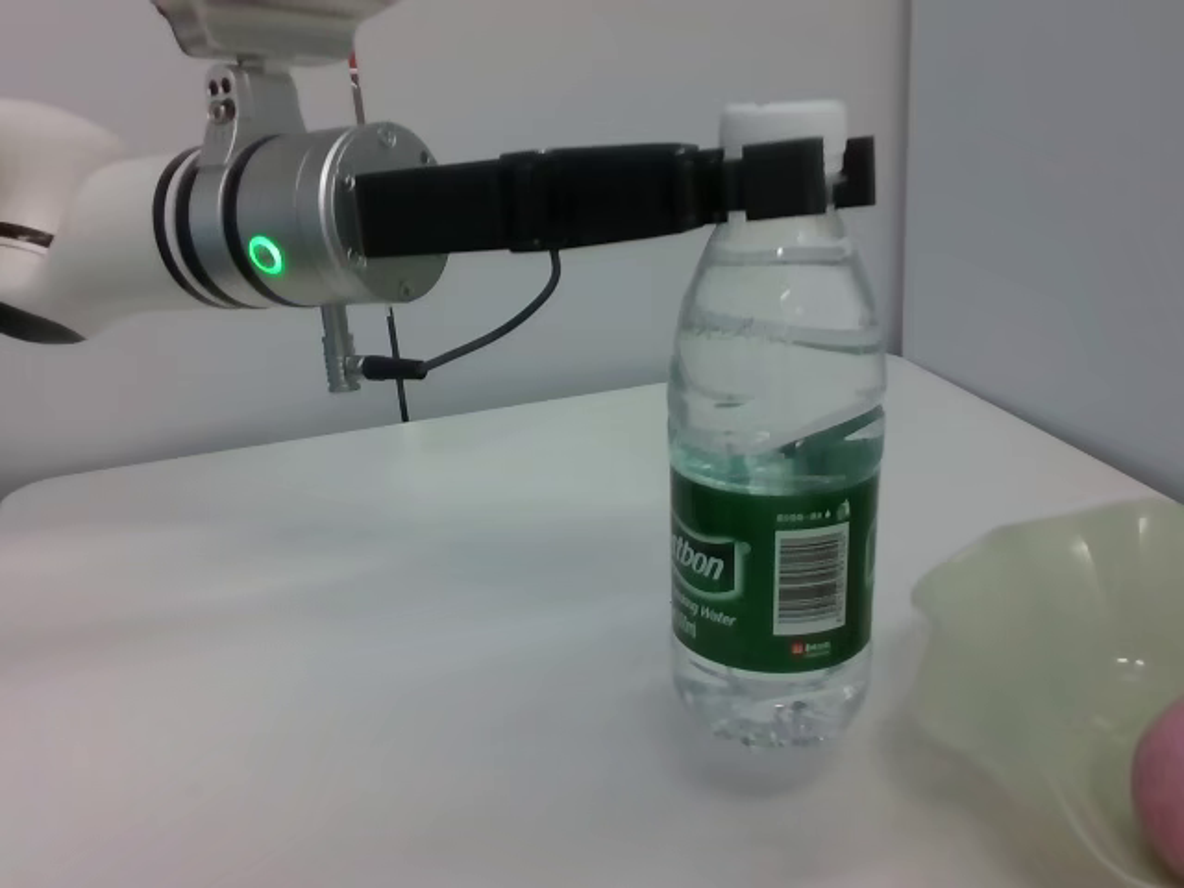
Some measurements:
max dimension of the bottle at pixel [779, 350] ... 16.3 cm
